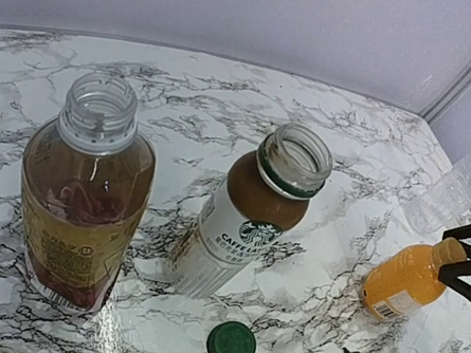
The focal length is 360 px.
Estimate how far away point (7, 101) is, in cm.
33.8
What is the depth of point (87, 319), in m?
0.253
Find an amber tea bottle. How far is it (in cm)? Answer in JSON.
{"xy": [87, 161], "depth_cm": 13.6}
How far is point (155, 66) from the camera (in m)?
0.453
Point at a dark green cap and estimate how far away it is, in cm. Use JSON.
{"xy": [230, 344], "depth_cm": 26.8}
